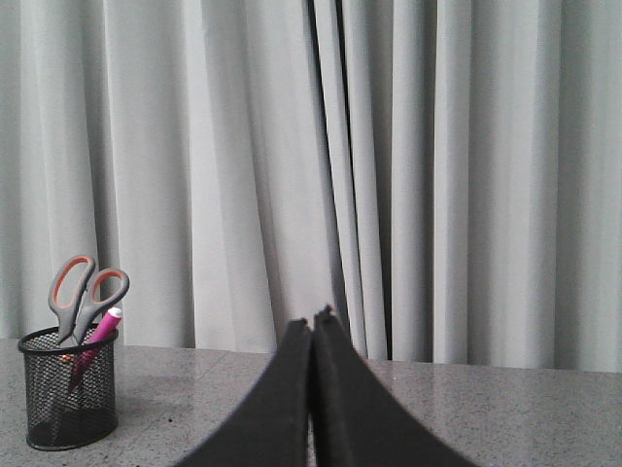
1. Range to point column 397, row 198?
68 centimeters
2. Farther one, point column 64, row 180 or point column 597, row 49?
Point column 64, row 180
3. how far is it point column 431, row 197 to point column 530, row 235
14 centimeters
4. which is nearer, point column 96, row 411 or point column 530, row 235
Point column 96, row 411
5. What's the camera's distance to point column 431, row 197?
69 centimeters
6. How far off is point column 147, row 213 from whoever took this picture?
74 centimeters
